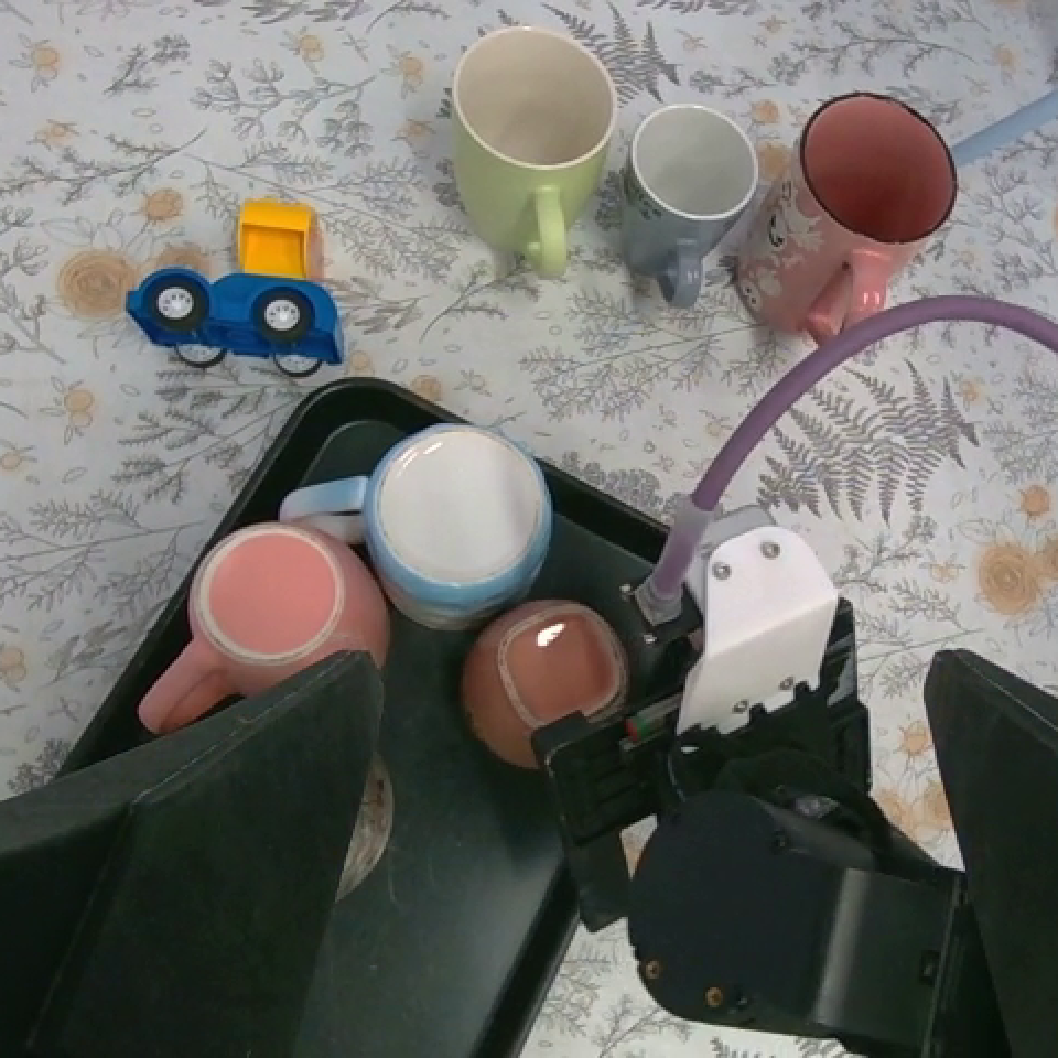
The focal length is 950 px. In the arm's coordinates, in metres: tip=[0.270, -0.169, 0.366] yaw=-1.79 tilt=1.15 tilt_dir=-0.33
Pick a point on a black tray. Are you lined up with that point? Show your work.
Black tray: pixel (457, 920)
Where the gripper would land if lowered vertically: (495, 751)
Error right in the image ≈ -0.015 m
Error up in the image ≈ -0.080 m
Image right, in the arm's axes = (cos(yaw), sin(yaw)) = (cos(-1.79), sin(-1.79)) = (-0.217, -0.976)
Image up, in the arm's axes = (-sin(yaw), cos(yaw)) = (0.976, -0.217)
Move = error right · image right + error up · image up = -0.015 · (-0.217, -0.976) + (-0.080) · (0.976, -0.217) = (-0.075, 0.032) m
Goal = tip + move = (0.270, -0.169) + (-0.075, 0.032) = (0.195, -0.137) m
Length of the move = √((-0.075)² + 0.032²) = 0.082 m
Lined up (within 0.02 m)? 0.082 ≥ 0.02, so no
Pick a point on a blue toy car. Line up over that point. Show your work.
Blue toy car: pixel (250, 314)
Where the gripper would land if lowered vertically: (495, 751)
Error right in the image ≈ -0.131 m
Error up in the image ≈ 0.201 m
Image right, in the arm's axes = (cos(yaw), sin(yaw)) = (cos(-1.79), sin(-1.79)) = (-0.217, -0.976)
Image up, in the arm's axes = (-sin(yaw), cos(yaw)) = (0.976, -0.217)
Move = error right · image right + error up · image up = -0.131 · (-0.217, -0.976) + 0.201 · (0.976, -0.217) = (0.225, 0.084) m
Goal = tip + move = (0.270, -0.169) + (0.225, 0.084) = (0.495, -0.085) m
Length of the move = √(0.225² + 0.084²) = 0.240 m
Lined up already (within 0.02 m)? 0.240 ≥ 0.02, so no
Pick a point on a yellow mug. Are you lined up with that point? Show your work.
Yellow mug: pixel (534, 89)
Where the gripper would land if lowered vertically: (495, 751)
Error right in the image ≈ -0.004 m
Error up in the image ≈ 0.334 m
Image right, in the arm's axes = (cos(yaw), sin(yaw)) = (cos(-1.79), sin(-1.79)) = (-0.217, -0.976)
Image up, in the arm's axes = (-sin(yaw), cos(yaw)) = (0.976, -0.217)
Move = error right · image right + error up · image up = -0.004 · (-0.217, -0.976) + 0.334 · (0.976, -0.217) = (0.327, -0.069) m
Goal = tip + move = (0.270, -0.169) + (0.327, -0.069) = (0.597, -0.238) m
Length of the move = √(0.327² + (-0.069)²) = 0.334 m
Lined up (within 0.02 m)? 0.334 ≥ 0.02, so no
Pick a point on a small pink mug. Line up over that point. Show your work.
Small pink mug: pixel (840, 177)
Where the gripper would land if lowered vertically: (495, 751)
Error right in the image ≈ 0.165 m
Error up in the image ≈ 0.307 m
Image right, in the arm's axes = (cos(yaw), sin(yaw)) = (cos(-1.79), sin(-1.79)) = (-0.217, -0.976)
Image up, in the arm's axes = (-sin(yaw), cos(yaw)) = (0.976, -0.217)
Move = error right · image right + error up · image up = 0.165 · (-0.217, -0.976) + 0.307 · (0.976, -0.217) = (0.264, -0.228) m
Goal = tip + move = (0.270, -0.169) + (0.264, -0.228) = (0.534, -0.397) m
Length of the move = √(0.264² + (-0.228)²) = 0.349 m
Lined up already (within 0.02 m)? 0.349 ≥ 0.02, so no
